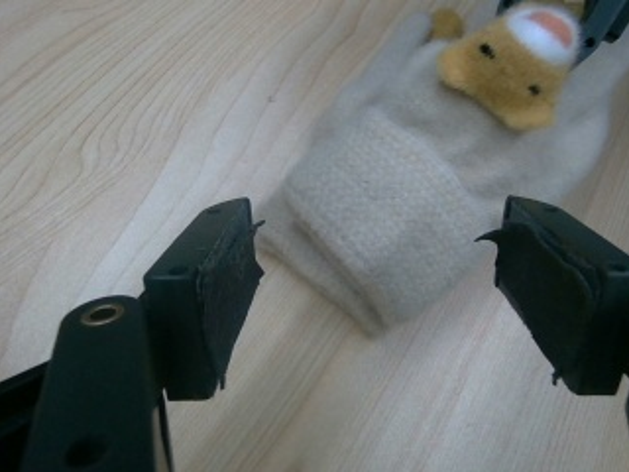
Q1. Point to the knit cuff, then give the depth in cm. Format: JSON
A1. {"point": [376, 231], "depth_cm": 17}

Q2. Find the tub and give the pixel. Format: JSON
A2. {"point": null}

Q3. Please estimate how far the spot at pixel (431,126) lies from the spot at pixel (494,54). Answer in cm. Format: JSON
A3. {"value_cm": 3}

